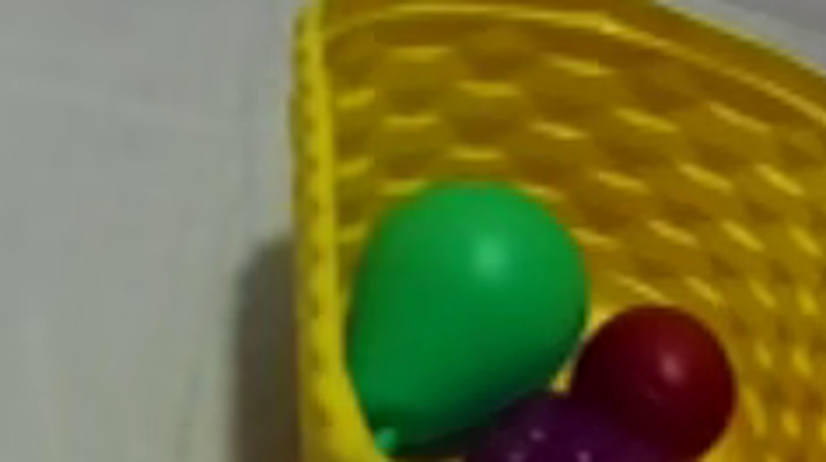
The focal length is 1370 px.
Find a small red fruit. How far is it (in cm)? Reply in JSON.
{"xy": [656, 372], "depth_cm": 36.2}
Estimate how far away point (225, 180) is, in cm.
43.7
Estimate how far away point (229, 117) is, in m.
0.46
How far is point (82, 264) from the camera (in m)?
0.40
